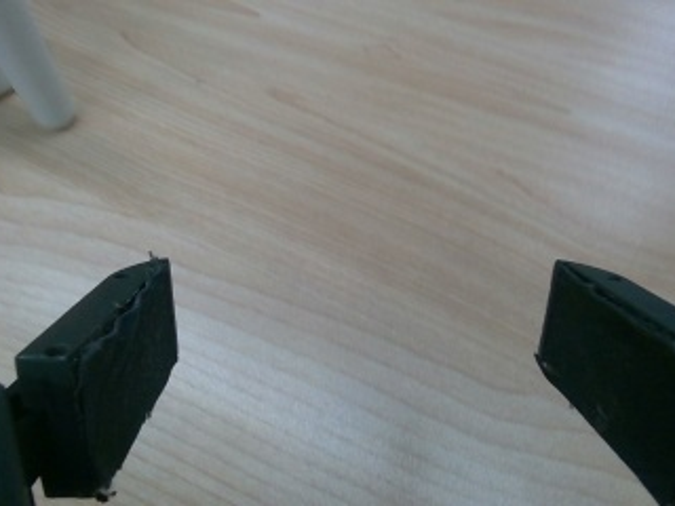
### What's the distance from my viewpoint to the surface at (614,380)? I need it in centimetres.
Approx. 7.5 centimetres

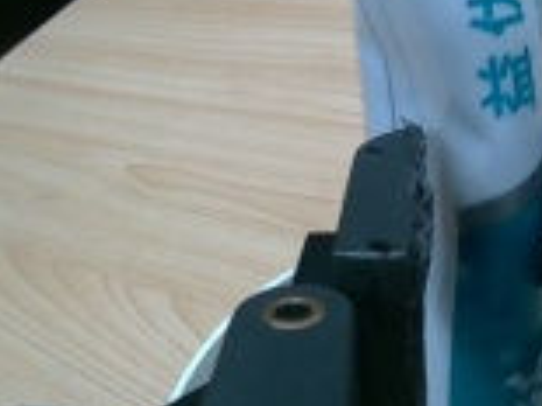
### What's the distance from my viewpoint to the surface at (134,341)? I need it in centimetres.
Approx. 28.1 centimetres

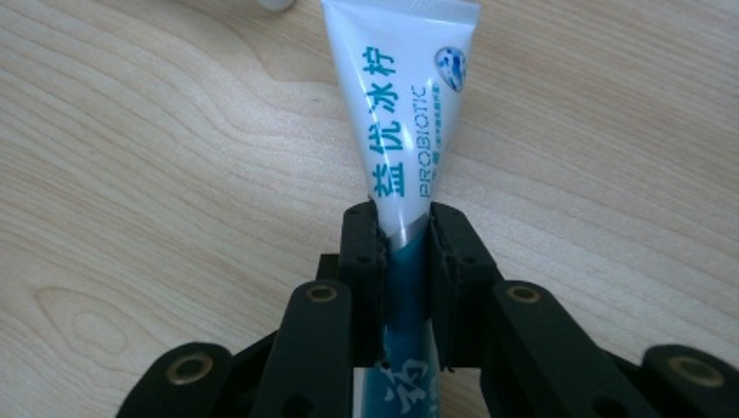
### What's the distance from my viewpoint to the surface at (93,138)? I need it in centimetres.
Approx. 15.6 centimetres

